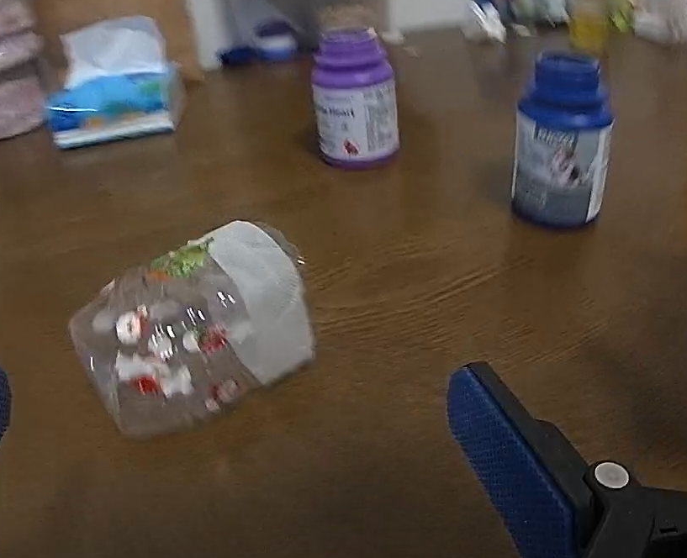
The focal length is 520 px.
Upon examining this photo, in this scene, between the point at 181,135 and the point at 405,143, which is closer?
the point at 405,143

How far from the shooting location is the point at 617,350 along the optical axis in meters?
0.23

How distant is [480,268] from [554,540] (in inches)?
8.77

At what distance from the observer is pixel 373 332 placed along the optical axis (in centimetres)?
25.4

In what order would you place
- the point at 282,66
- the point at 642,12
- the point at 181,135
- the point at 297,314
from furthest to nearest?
the point at 642,12 > the point at 282,66 > the point at 181,135 > the point at 297,314

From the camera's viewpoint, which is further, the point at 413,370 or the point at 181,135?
the point at 181,135

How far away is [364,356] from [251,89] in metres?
0.44

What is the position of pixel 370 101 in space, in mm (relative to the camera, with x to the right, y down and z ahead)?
(22, -125, 356)

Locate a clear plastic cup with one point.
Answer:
[201,328]

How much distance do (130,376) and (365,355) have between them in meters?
0.11

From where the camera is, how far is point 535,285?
10.67 inches

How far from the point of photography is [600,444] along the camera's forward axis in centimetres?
19.0

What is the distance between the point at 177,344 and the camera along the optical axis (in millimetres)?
181

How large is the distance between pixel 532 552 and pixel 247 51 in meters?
0.74

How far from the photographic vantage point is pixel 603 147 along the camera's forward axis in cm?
27.4

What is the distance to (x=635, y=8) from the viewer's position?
74.9cm

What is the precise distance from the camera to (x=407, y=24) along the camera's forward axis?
2.586ft

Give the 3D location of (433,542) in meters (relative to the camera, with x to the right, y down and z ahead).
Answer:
(0.036, 0.093, 0.167)
